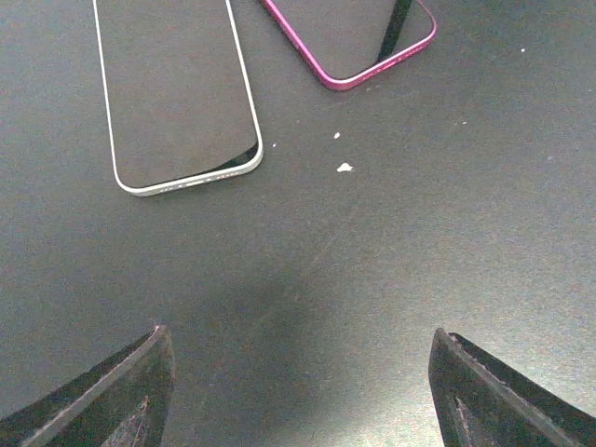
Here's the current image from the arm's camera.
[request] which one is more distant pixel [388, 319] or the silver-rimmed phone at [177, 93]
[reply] The farther one is the silver-rimmed phone at [177, 93].
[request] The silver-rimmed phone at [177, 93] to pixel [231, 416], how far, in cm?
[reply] Straight line: 15.7 centimeters.
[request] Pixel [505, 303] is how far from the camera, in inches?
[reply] Estimated at 6.3 inches.
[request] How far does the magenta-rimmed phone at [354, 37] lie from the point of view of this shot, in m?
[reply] I'd say 0.193 meters.
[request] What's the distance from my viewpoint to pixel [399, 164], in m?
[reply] Estimated at 0.179 meters.
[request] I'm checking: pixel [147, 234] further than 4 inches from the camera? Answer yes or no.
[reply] yes
